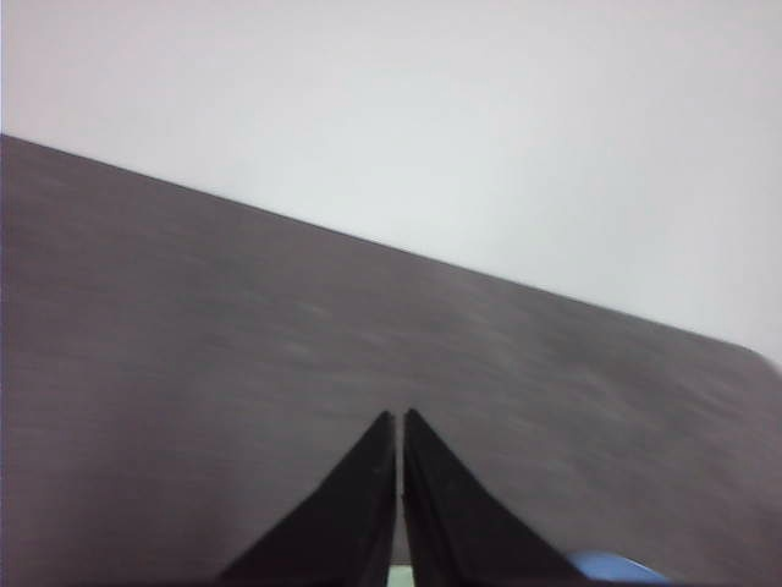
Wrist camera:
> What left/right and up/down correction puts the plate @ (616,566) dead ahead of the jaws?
right by 0.182 m, down by 0.311 m
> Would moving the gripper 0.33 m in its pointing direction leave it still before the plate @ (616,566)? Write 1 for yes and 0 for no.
0
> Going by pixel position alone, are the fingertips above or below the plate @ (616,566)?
above
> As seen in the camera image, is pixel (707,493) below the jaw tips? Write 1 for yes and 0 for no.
1
